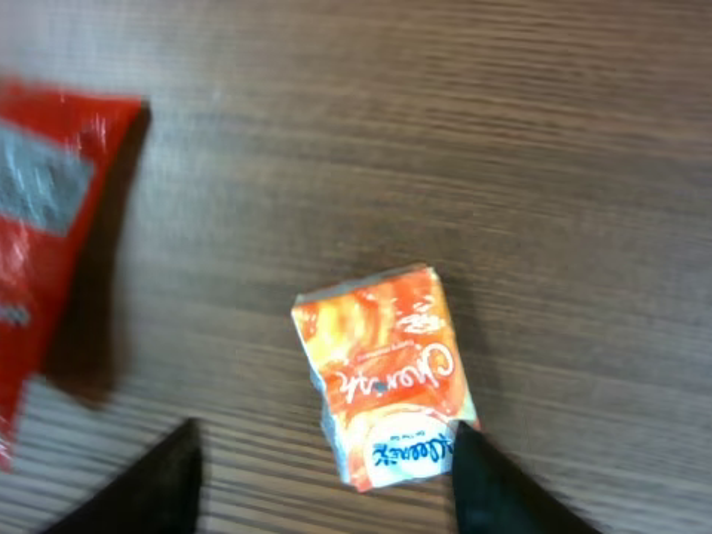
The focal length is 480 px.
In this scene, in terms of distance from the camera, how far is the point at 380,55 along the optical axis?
18.5 centimetres

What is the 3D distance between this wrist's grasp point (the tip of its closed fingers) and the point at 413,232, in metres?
0.110

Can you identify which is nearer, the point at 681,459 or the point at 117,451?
the point at 681,459

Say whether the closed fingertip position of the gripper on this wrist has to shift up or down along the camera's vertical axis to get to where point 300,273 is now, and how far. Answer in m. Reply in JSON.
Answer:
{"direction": "up", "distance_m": 0.032}

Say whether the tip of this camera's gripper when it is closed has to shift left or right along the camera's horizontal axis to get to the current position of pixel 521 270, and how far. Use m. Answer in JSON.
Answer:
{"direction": "right", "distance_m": 0.069}

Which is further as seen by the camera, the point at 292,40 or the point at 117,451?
the point at 117,451

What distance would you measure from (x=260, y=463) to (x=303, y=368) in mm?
47

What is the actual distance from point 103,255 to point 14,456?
10.8 centimetres

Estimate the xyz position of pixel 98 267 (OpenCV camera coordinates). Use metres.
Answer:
(-0.112, 0.000, 0.203)

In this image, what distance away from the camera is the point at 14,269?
0.172 metres

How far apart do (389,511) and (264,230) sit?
127mm

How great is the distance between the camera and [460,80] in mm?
183

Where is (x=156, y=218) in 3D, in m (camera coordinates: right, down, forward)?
(-0.084, -0.020, 0.198)

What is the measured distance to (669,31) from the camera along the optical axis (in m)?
0.175

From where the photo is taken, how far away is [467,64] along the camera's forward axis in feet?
0.597

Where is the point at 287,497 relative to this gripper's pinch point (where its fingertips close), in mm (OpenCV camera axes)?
(-24, 65, 110)

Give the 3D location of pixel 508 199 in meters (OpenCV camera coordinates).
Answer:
(0.057, -0.026, 0.186)

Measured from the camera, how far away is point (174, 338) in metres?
0.203

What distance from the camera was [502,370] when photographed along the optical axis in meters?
0.192

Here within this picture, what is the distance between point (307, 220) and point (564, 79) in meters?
0.108

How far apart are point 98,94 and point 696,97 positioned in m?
0.231

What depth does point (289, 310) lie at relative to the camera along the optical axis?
197 millimetres

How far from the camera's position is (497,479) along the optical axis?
69 mm

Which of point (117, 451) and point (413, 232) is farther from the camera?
point (117, 451)

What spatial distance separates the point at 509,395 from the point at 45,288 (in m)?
0.186
